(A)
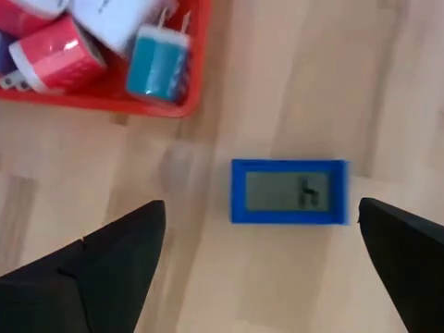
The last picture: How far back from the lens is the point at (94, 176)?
0.188 m
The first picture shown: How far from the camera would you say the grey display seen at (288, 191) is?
0.165 m
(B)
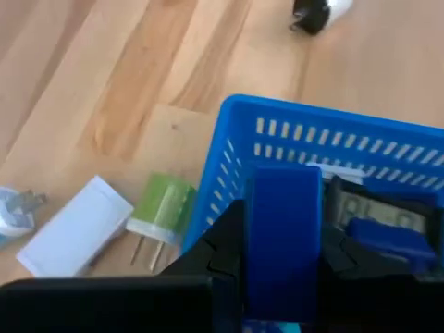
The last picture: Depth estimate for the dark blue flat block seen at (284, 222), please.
0.067 m
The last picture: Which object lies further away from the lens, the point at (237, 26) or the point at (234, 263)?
the point at (237, 26)
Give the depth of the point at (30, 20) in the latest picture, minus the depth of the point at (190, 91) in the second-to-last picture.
0.123 m
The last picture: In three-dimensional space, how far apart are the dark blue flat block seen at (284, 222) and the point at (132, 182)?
0.155 m
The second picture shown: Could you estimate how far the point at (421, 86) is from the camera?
0.213 m
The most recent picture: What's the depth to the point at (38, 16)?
0.261 m
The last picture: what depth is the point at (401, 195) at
0.178 m
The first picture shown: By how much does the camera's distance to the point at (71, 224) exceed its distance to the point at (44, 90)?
0.030 m
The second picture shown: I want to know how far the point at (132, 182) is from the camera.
0.204 m
